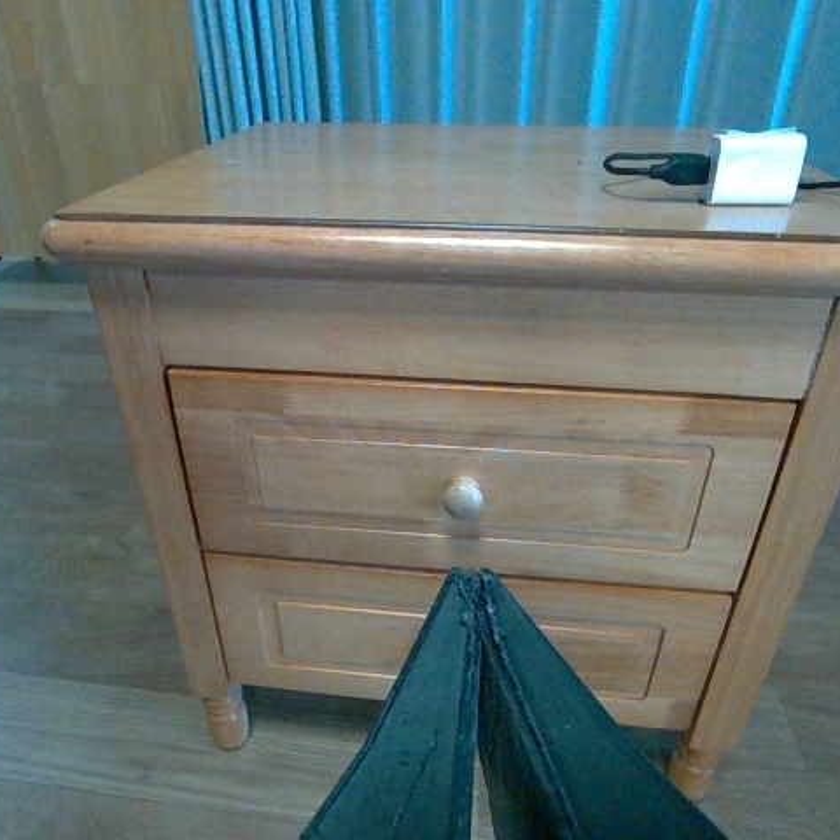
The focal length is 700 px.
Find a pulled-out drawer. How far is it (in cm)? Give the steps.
Pixel: (532, 482)
Endpoints: (186, 464), (764, 497)
Apparent size = √((764 - 186)² + (497 - 464)²) = 579 px
Actual size ≈ 37.0 cm
Distance from the camera = focal length · actual size / apparent size = 700 · 37.0 / 579 = 44.7 cm
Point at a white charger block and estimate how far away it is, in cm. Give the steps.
Pixel: (755, 167)
Endpoints: (711, 167), (802, 167)
Apparent size = 802 - 711 = 91 px
Actual size ≈ 5.2 cm
Distance from the camera = focal length · actual size / apparent size = 700 · 5.2 / 91 = 40.0 cm
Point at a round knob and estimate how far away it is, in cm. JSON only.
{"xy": [462, 499], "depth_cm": 43.1}
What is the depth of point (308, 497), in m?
0.470
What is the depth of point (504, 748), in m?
0.076
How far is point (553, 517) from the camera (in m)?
0.452
